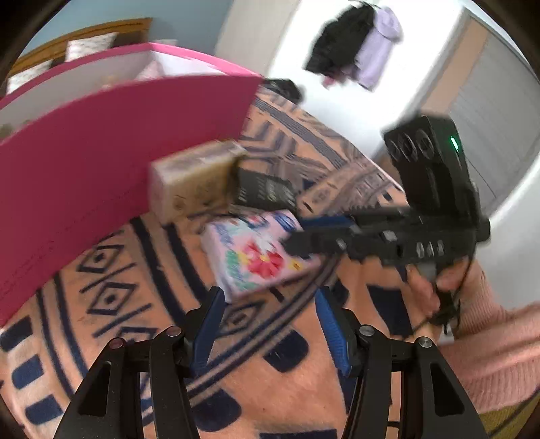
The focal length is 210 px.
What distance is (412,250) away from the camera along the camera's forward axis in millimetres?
102

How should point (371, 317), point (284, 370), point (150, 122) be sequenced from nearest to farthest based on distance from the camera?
point (150, 122) < point (284, 370) < point (371, 317)

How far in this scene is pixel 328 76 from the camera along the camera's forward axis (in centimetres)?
108.9

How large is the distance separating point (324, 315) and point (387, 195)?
1.038 feet

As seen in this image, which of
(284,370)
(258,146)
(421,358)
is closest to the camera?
(421,358)

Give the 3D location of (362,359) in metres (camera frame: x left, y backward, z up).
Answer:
(-0.034, -0.063, -0.045)

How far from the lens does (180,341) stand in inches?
2.73

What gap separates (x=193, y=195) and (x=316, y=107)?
160.8cm

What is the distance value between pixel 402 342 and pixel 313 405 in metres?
0.084

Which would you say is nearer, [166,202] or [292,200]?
[166,202]

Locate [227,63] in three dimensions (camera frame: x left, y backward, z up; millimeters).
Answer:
(41, -138, 162)

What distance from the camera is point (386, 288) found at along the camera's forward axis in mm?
194

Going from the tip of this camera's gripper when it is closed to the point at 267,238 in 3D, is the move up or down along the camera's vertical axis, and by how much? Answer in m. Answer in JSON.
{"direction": "up", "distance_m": 0.035}

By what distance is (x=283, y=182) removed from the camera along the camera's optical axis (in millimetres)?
202

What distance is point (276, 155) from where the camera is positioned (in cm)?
25.8

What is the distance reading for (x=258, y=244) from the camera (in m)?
0.138

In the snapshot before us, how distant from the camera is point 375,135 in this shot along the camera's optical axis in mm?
1182

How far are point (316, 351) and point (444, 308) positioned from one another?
133mm

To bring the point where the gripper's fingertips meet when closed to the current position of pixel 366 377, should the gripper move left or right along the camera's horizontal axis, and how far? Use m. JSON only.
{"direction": "right", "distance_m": 0.030}

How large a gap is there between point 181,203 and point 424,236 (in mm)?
161

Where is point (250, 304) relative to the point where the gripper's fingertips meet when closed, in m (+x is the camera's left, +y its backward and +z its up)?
(0.015, -0.010, -0.011)

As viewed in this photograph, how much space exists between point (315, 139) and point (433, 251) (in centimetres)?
30.8

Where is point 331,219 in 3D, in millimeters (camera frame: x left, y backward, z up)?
(-52, -177, 17)

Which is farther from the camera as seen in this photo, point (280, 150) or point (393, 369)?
point (280, 150)

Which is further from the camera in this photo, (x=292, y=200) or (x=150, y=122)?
(x=292, y=200)

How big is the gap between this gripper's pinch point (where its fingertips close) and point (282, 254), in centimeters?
2.8

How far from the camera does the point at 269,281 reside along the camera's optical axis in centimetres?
12.9
